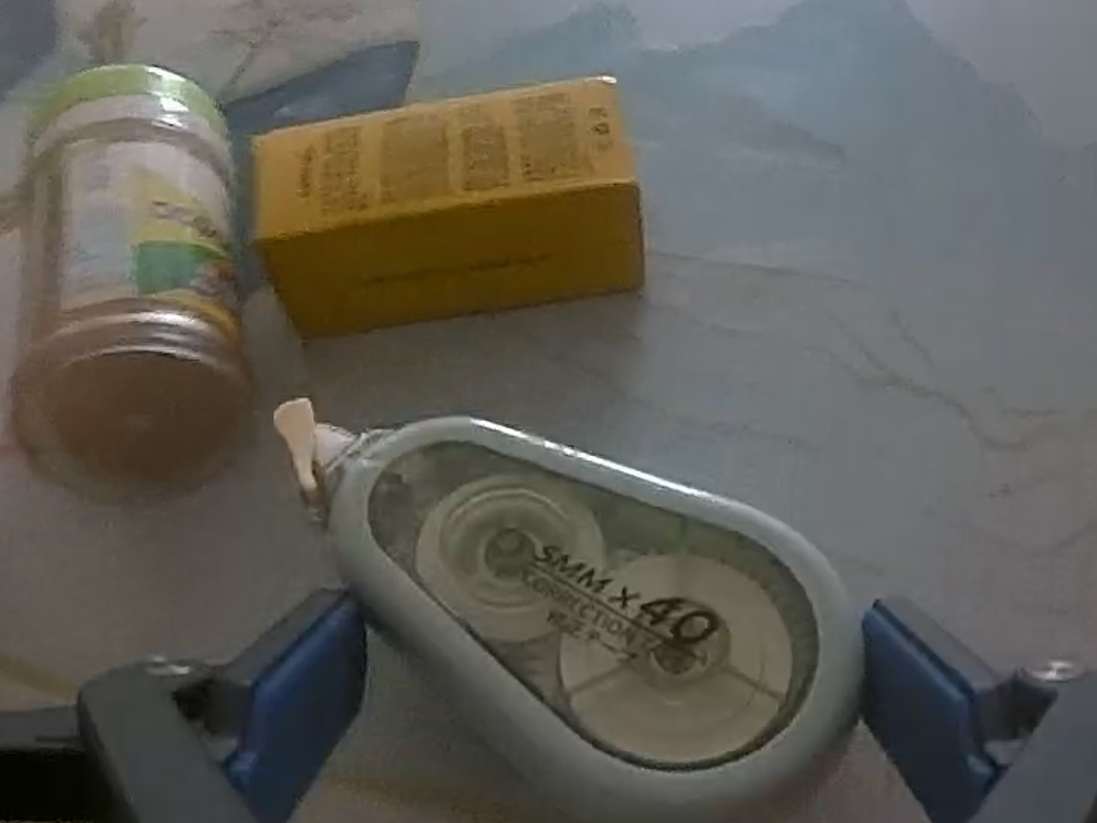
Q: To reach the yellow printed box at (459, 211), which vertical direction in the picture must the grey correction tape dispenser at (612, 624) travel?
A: Up
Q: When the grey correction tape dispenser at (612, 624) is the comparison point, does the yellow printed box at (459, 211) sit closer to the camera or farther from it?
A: Farther
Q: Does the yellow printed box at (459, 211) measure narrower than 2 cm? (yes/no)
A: No
